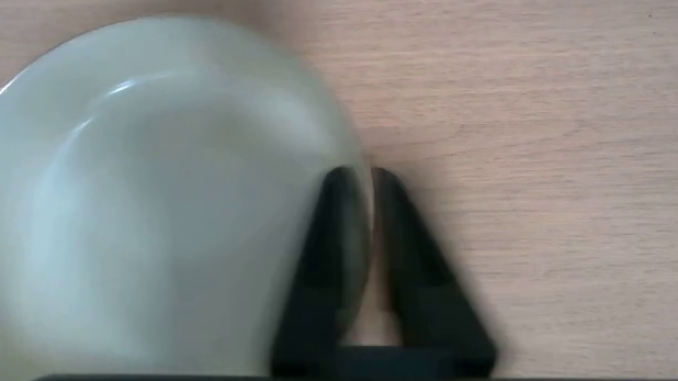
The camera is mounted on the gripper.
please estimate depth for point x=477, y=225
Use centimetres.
Approximately 14.2 cm.
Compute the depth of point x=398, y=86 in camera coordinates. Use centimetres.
Approximately 16.0 cm.
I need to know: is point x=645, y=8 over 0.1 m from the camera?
Yes.
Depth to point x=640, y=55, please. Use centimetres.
Approximately 15.8 cm.
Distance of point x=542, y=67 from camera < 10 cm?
No.
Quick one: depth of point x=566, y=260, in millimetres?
Approximately 137 mm.
